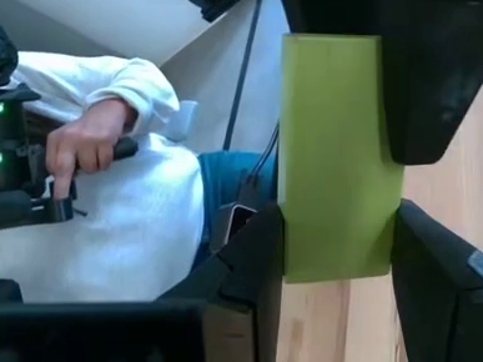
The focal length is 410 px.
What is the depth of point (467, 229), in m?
0.258
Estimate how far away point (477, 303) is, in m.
0.060
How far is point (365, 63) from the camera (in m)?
0.087
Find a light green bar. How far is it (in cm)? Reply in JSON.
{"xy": [340, 176], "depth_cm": 9.3}
